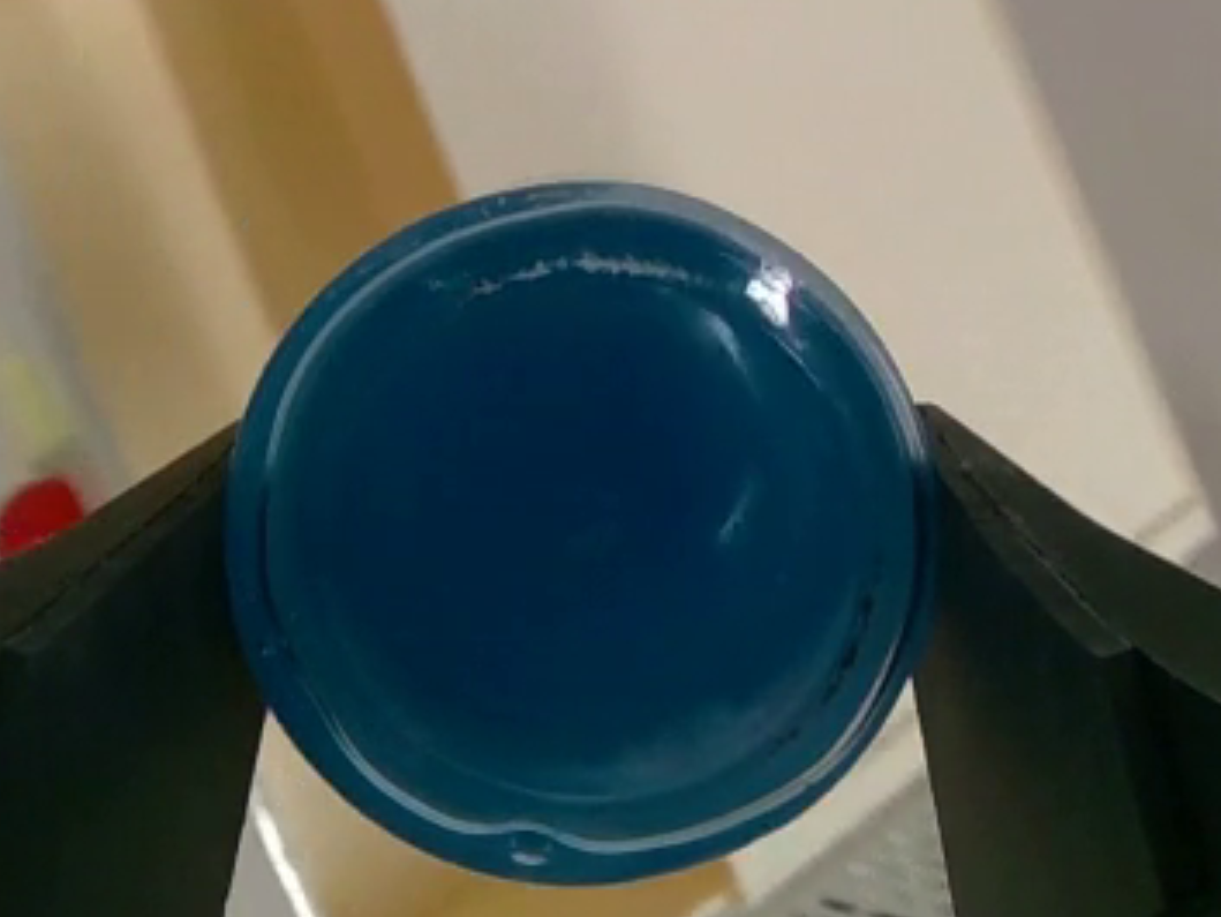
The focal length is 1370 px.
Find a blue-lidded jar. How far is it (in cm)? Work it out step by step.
Location: (586, 538)
Edge pixels: (582, 185), (582, 880)
Size in pixels = 880 - 185 = 695 px
Real size ≈ 6.1 cm
Distance from the camera = focal length * real size / size in pixels = 1370 * 6.1 / 695 = 12.0 cm
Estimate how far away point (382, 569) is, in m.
0.12
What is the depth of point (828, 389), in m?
0.12
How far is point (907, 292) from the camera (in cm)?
30.7
